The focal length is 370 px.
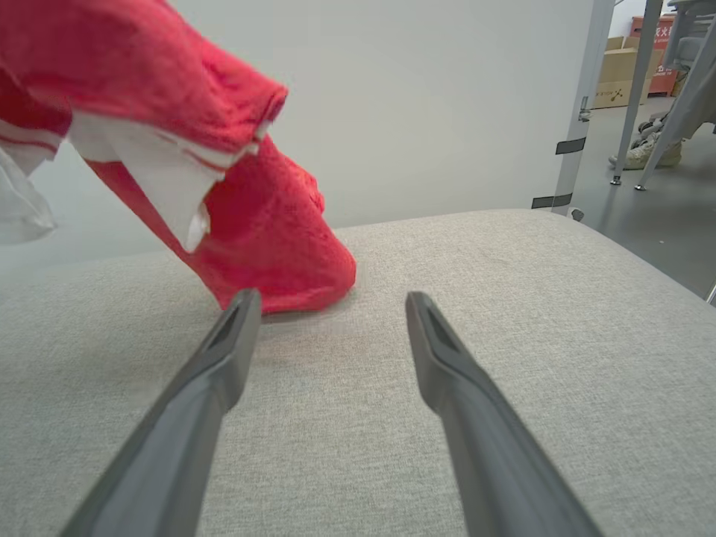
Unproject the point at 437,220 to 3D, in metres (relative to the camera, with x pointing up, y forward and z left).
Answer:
(0.061, 0.474, -0.099)

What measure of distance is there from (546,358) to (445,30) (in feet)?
1.531

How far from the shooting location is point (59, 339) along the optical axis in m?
0.287

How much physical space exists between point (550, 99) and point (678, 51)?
1388mm

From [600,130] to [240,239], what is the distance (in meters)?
2.458

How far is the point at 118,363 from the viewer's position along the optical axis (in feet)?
0.855

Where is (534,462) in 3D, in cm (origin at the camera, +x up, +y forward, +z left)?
(-3.2, 6.3, -2.9)

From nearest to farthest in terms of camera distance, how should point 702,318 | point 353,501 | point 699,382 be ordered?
point 353,501, point 699,382, point 702,318

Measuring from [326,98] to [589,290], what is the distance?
43.0cm

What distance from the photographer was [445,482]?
0.623ft

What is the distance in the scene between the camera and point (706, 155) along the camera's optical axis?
1.645 m

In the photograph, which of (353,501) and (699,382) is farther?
(699,382)

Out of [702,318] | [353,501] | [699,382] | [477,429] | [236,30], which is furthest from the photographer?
[236,30]

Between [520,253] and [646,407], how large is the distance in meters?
0.182

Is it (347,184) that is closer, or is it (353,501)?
(353,501)

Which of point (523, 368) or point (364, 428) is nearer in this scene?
point (364, 428)

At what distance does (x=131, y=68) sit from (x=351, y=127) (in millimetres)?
470

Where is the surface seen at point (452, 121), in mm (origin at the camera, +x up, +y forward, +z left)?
(227, 580, -145)

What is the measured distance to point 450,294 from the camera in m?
0.321

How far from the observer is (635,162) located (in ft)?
5.175

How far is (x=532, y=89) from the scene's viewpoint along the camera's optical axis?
0.563 m

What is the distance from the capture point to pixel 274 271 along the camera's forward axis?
0.887 feet

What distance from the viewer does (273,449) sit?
0.670ft
